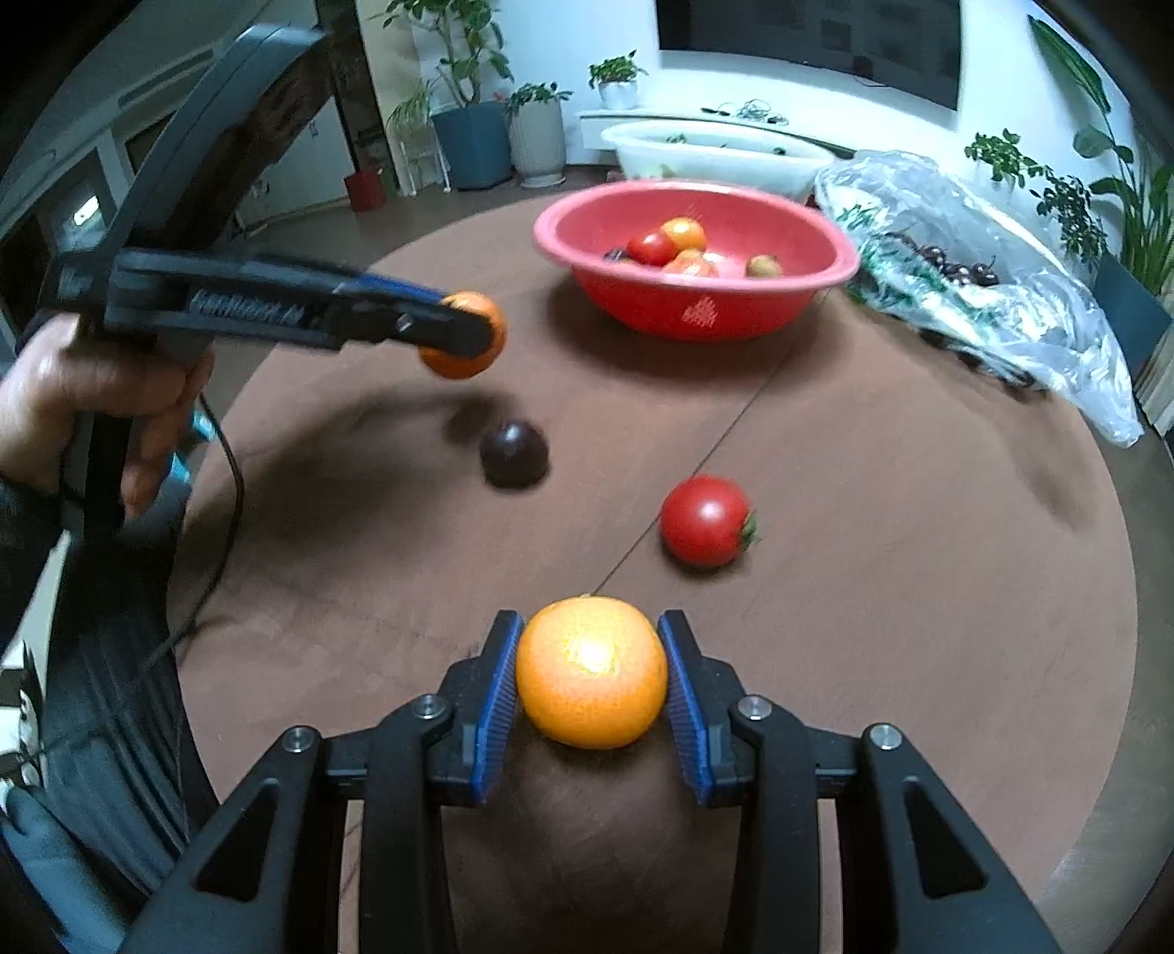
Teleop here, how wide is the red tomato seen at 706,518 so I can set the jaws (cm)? The red tomato seen at 706,518: about 3.2 cm.
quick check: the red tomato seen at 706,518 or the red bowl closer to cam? Closer: the red tomato
